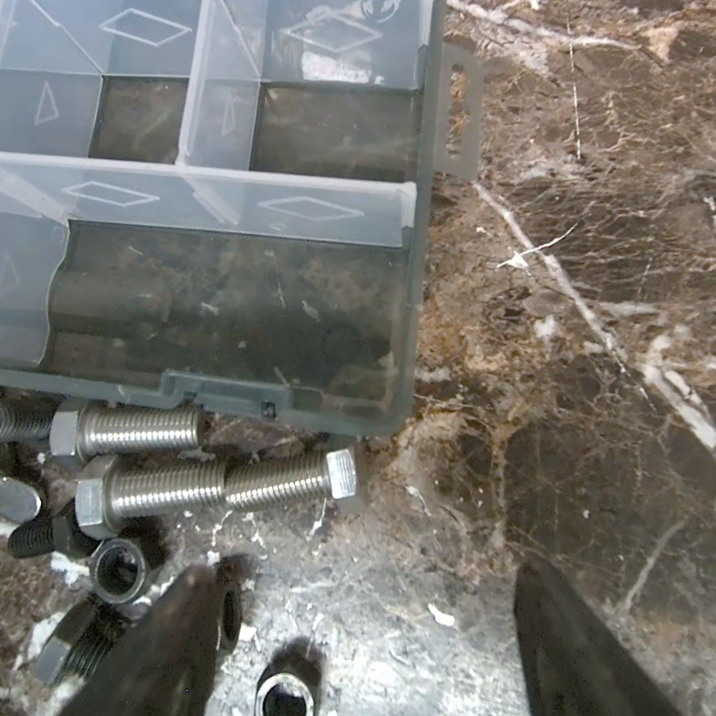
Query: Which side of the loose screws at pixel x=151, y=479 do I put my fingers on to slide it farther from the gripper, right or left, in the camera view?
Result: Right
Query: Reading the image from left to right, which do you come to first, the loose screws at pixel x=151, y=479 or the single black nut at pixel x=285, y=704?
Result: The loose screws
